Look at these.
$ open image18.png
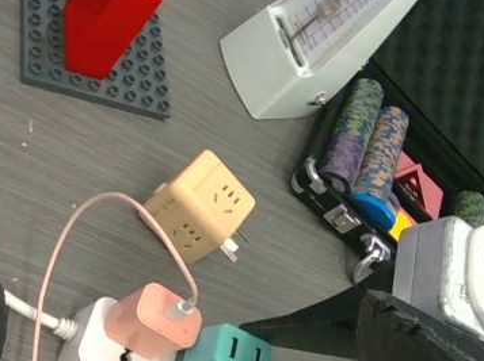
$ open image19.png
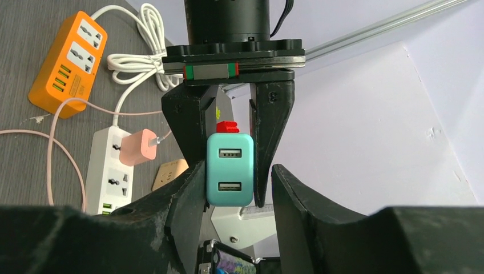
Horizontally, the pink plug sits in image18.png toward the left.
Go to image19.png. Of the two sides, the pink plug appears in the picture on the left.
